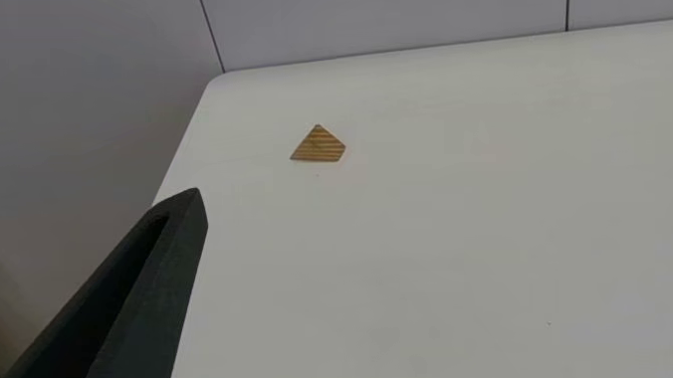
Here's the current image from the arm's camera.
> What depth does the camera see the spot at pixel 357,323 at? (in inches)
Around 16.7 inches.
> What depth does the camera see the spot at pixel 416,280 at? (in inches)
Around 17.6 inches.
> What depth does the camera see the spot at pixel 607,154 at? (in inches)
Around 20.6 inches.
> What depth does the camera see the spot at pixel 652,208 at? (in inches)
Around 18.1 inches.
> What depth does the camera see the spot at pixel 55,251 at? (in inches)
Around 38.7 inches.
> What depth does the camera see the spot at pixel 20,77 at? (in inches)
Around 32.0 inches.
